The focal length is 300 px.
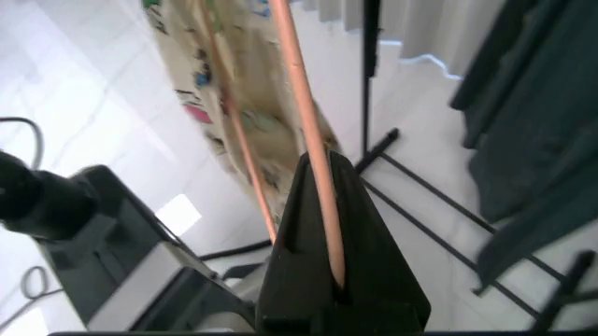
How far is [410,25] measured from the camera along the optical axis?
4.358 feet

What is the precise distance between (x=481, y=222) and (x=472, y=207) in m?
0.060

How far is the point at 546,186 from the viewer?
1.460 ft

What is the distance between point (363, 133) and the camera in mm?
1017

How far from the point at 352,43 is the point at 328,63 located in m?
0.188

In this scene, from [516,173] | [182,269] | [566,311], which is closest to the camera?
[182,269]

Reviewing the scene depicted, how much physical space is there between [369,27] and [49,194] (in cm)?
67.6

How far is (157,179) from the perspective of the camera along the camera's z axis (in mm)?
1311

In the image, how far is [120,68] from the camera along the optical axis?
177.2 cm

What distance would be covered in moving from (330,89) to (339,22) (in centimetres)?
49.4

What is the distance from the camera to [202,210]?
47.27 inches

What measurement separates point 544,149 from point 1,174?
74.1 cm

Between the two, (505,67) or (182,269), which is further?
(505,67)

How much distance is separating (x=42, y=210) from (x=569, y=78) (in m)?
0.724

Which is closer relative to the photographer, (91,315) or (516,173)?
(91,315)

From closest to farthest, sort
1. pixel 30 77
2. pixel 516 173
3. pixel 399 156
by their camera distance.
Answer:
pixel 516 173 < pixel 399 156 < pixel 30 77

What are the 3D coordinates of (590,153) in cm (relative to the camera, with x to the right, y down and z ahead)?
(35.4, -1.8, 35.7)

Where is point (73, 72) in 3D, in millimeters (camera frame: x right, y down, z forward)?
(-1390, -598, 1831)

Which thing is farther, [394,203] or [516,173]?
[394,203]

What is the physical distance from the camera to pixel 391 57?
1.471 metres

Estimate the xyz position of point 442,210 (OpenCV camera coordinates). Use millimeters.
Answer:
(511, 148, 1055)

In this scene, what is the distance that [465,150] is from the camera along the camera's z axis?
1.158m

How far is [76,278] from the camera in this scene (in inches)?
16.03
